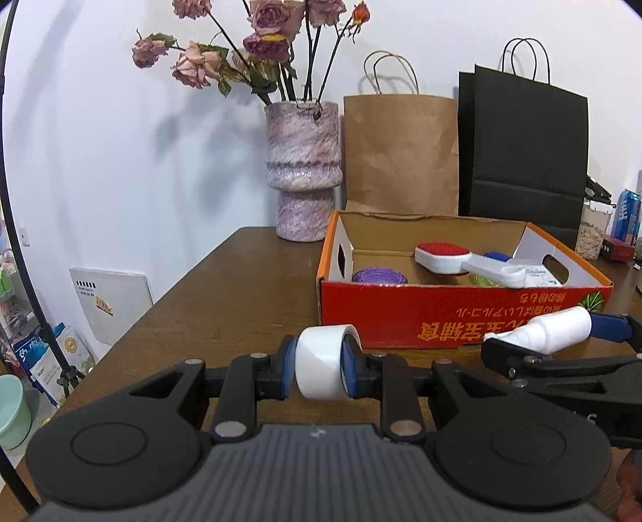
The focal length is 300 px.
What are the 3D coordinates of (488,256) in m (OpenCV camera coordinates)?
(0.264, -0.018, 0.417)

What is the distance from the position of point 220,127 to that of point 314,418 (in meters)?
0.589

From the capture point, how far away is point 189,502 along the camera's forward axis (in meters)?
0.036

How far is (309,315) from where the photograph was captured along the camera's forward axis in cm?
32.3

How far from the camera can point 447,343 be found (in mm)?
257

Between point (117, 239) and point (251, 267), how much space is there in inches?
22.90

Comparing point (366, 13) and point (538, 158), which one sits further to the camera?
point (538, 158)

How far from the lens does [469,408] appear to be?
62mm

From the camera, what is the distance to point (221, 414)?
64 mm

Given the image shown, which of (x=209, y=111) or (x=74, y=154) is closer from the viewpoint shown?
(x=209, y=111)

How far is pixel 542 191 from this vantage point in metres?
0.411

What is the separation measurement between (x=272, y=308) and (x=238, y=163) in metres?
0.395

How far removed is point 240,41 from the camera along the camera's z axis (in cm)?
47.2

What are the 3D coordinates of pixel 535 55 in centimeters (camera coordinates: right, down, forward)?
(44.8, -44.2, 37.8)

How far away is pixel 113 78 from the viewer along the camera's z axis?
20.86 inches

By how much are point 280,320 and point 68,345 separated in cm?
119.8

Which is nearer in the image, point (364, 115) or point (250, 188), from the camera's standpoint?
point (364, 115)

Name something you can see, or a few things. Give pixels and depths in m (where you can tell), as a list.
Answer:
- red-and-white lint brush [449,257]: 0.323 m
- black paper bag [525,148]: 0.392 m
- white tape roll [323,367]: 0.118 m
- brown paper bag [401,156]: 0.481 m
- jar [596,235]
- red cardboard box [441,317]: 0.243 m
